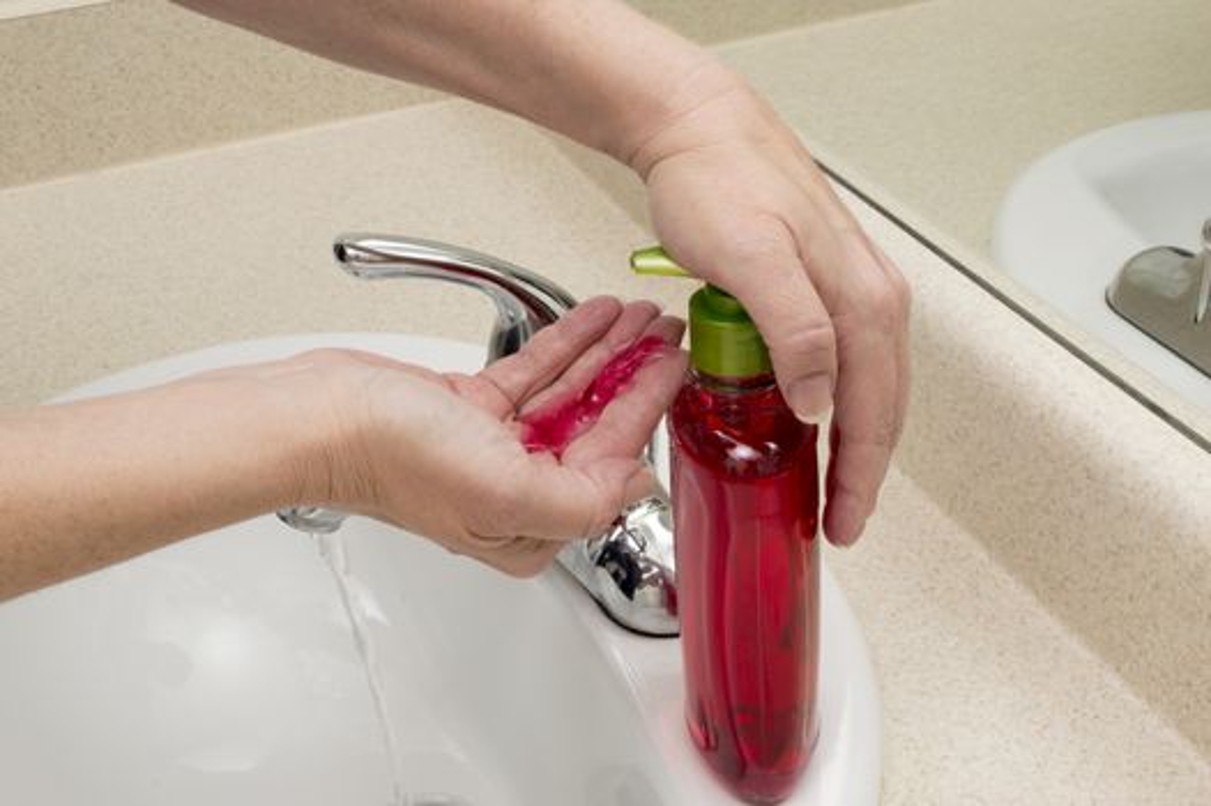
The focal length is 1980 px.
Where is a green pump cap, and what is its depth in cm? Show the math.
Location: (712, 323)
Opposite edges: (645, 249), (758, 374)
Size in pixels = √((758 - 645)² + (374 - 249)²) = 169 px
Physical size ≈ 6.0 cm
Depth = focal length × physical size / size in pixels = 1980 × 6.0 / 169 = 70.3 cm
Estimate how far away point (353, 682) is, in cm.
102.8
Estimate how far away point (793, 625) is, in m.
0.768
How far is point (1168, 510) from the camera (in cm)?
82.1
